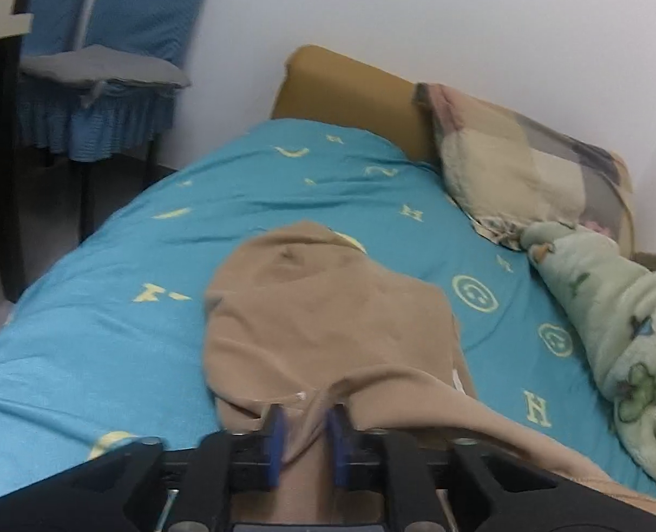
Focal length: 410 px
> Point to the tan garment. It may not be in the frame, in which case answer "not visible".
(332, 320)
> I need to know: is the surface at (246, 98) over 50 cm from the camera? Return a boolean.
true
